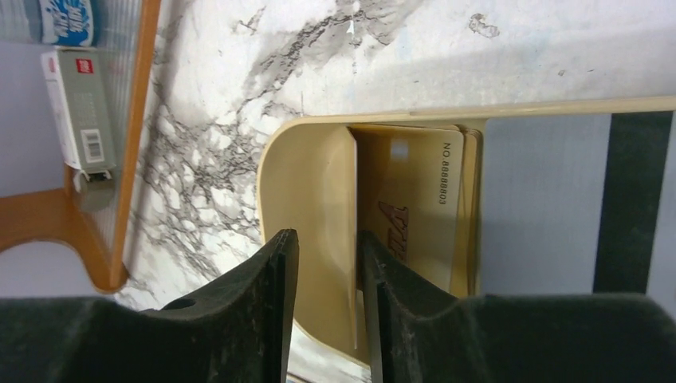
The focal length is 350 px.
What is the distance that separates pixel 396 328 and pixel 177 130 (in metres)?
0.28

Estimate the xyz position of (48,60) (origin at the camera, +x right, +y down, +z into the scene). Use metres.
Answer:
(-0.273, -0.125, 0.320)

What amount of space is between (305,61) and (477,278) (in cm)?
13.6

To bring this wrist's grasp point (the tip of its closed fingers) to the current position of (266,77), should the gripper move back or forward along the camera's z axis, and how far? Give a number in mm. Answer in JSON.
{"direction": "forward", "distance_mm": 58}

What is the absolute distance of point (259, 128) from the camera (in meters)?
0.22

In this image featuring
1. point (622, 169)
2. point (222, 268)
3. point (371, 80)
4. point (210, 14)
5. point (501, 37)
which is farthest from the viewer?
point (222, 268)

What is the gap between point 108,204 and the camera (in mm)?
406

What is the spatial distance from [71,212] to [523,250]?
593 mm

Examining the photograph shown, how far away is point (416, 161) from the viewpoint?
5.61 inches

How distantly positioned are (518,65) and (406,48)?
46 mm

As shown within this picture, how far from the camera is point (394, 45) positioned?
150 mm

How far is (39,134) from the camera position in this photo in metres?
0.49

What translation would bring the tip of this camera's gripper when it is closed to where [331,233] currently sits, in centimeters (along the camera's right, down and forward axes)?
(0.1, 0.2, 3.6)

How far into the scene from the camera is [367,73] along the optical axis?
0.531ft

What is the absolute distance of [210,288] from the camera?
8.6 centimetres

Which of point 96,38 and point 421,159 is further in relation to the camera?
point 96,38

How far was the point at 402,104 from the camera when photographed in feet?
0.51

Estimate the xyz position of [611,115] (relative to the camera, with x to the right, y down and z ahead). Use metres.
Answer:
(0.077, -0.022, 0.097)

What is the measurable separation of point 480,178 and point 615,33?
58mm

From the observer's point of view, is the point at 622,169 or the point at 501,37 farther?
the point at 501,37

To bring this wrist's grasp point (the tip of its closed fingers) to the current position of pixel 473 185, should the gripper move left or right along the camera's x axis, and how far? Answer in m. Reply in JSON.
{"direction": "right", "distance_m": 0.055}

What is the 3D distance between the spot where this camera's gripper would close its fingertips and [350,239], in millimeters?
30

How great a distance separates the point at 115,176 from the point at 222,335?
382 millimetres

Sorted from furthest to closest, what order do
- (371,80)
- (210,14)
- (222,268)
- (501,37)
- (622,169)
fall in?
(222,268) > (210,14) > (371,80) > (501,37) > (622,169)

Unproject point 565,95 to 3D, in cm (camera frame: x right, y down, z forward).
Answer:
(7.5, -3.3, 11.4)

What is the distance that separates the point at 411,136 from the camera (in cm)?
14.2
